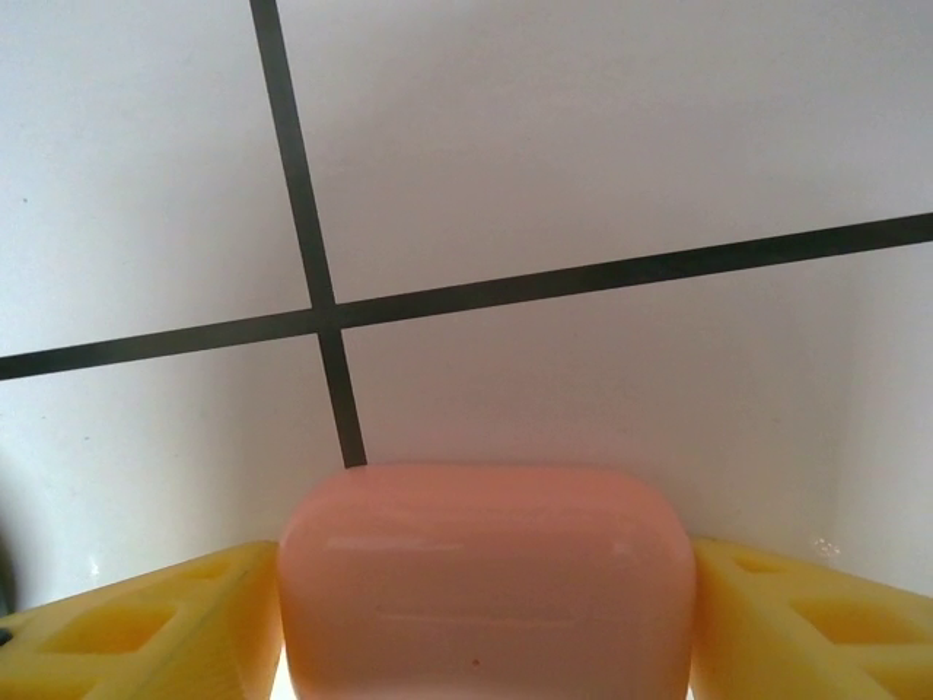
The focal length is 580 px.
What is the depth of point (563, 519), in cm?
7.6
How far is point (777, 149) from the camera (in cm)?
7.9
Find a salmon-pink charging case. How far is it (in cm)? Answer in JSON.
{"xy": [435, 582], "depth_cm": 7.6}
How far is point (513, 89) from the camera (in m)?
0.081
